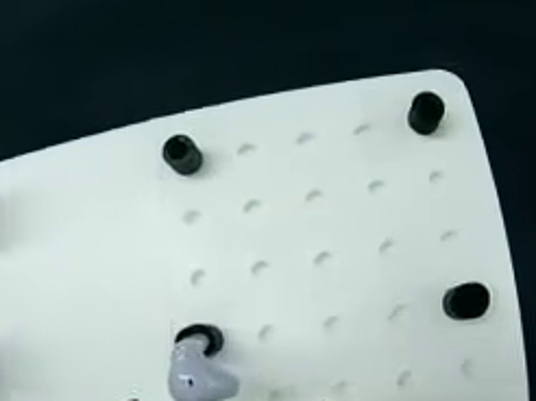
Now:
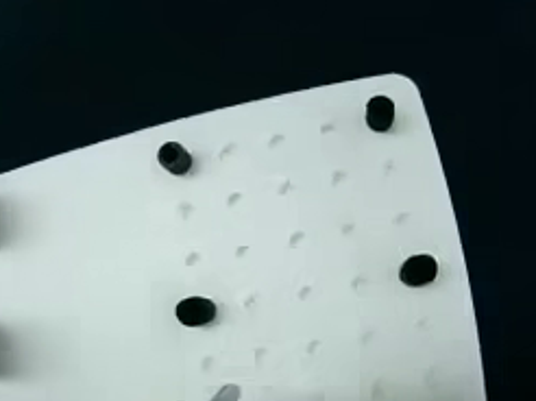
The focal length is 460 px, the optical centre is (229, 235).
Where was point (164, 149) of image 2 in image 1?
[171, 143]
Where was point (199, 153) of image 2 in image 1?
[212, 150]
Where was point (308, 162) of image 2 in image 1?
[340, 166]
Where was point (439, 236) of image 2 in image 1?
[488, 257]
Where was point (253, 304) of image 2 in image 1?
[269, 329]
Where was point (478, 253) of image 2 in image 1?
[530, 281]
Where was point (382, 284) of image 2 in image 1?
[422, 311]
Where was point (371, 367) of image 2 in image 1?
out of view
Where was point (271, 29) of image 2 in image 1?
[299, 15]
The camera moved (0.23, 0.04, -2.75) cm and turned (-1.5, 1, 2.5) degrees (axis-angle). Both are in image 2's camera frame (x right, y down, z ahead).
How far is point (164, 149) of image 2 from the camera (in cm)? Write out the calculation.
Same point in image 1: (171, 143)
Lens distortion: small
With the camera's turn undone = (171, 143) rotated by (1.5, -1, -2.5) degrees = (158, 133)
Disparity in y = 133 - 149 = -16 px
Pixels from centre = 133 - 235 = -102 px
Depth = (focal length * move down - pixels from centre * move ahead) / disparity = (460 * 0.04 - (-102) * (-2.75)) / (-16) = (18.4 - 280.5) / (-16) = -262.1 / (-16) = 16.4 cm
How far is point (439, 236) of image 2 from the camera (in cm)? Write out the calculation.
Same point in image 1: (488, 257)
Lens distortion: too large to triangulate
Depth ≈ 15.4 cm
